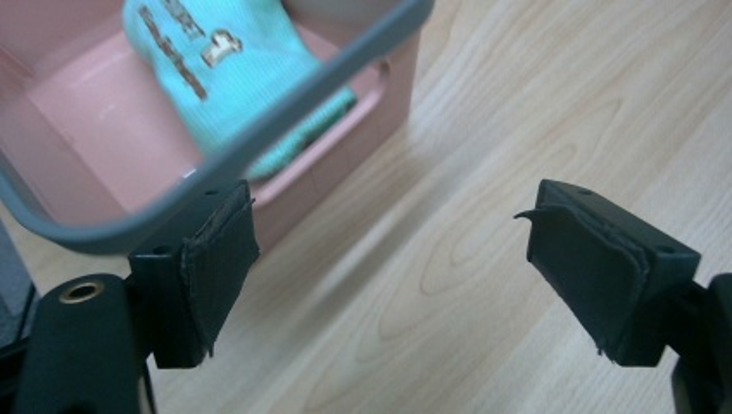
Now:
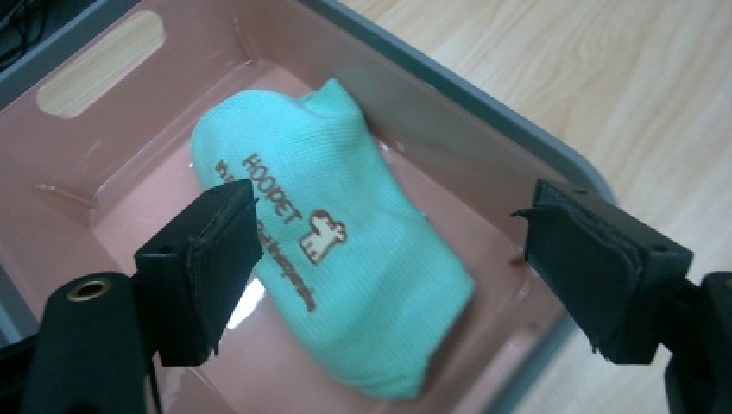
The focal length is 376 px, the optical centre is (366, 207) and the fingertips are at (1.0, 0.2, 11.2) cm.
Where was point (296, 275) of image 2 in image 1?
[195, 80]
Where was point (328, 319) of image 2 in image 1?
[218, 105]
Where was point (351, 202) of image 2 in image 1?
[253, 36]
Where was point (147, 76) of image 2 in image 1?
out of view
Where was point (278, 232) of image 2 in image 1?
[185, 47]
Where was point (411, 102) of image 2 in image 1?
out of view
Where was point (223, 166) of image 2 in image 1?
[144, 8]
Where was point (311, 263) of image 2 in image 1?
[209, 67]
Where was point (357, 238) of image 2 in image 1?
[252, 52]
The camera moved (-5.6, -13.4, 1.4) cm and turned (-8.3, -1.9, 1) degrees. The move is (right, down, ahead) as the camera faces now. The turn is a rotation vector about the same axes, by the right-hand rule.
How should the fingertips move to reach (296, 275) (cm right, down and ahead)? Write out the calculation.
In image 1: (195, 80)
Lens distortion: small
With the camera's turn undone = (195, 80) rotated by (8.3, 1.9, -1) degrees = (197, 21)
Parallax in y = 21 - 275 = -254 px
Pixels from centre = 21 - 207 = -186 px
Depth = (focal length · move down - pixels from centre · move ahead) / parallax = (376 · (-13.4) - (-186) · 1.4) / (-254) = (-5038.4 - (-260.4)) / (-254) = -4778 / (-254) = 18.8 cm
Right of the camera = (x - centre x) · depth / focal length = (296 - 366) · 18.8 / 376 = -3.5 cm
Down from the camera = (y - centre y) · depth / focal length = (275 - 207) · 18.8 / 376 = 3.4 cm
Offset = (right, down, depth) - fingertips = (-3.5, 3.4, 18.8) - (1.0, 0.2, 11.2) = (-4.5, 3.2, 7.6) cm
Between the fingers? no
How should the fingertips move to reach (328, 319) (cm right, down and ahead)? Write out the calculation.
In image 1: (218, 105)
Lens distortion: small
With the camera's turn undone = (218, 105) rotated by (8.3, 1.9, -1) degrees = (223, 48)
Parallax in y = 48 - 319 = -271 px
Pixels from centre = 48 - 207 = -159 px
Depth = (focal length · move down - pixels from centre · move ahead) / parallax = (376 · (-13.4) - (-159) · 1.4) / (-271) = (-5038.4 - (-222.6)) / (-271) = -4815.8 / (-271) = 17.8 cm
Right of the camera = (x - centre x) · depth / focal length = (328 - 366) · 17.8 / 376 = -1.8 cm
Down from the camera = (y - centre y) · depth / focal length = (319 - 207) · 17.8 / 376 = 5.3 cm
Offset = (right, down, depth) - fingertips = (-1.8, 5.3, 17.8) - (1.0, 0.2, 11.2) = (-2.8, 5.1, 6.6) cm
Between the fingers? no
